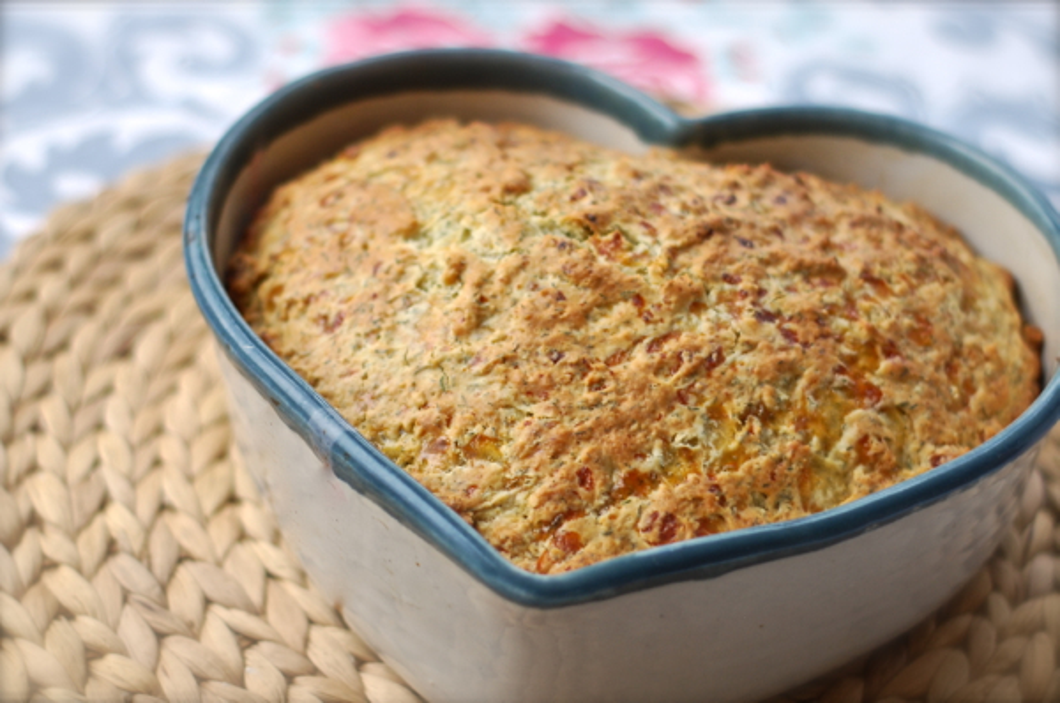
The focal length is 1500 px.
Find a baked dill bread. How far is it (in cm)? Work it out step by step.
Position in the image: (631, 332)
Opposite edges: (228, 283), (1034, 382)
Size in the image = √((1034 − 228)² + (382 − 283)²) = 812 px
True size ≈ 20.0 cm
Distance = focal length × true size ÷ size in the image = 1500 × 20.0 ÷ 812 = 36.9 cm
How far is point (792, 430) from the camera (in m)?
0.358
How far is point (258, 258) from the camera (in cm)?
39.7
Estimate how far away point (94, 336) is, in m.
0.437
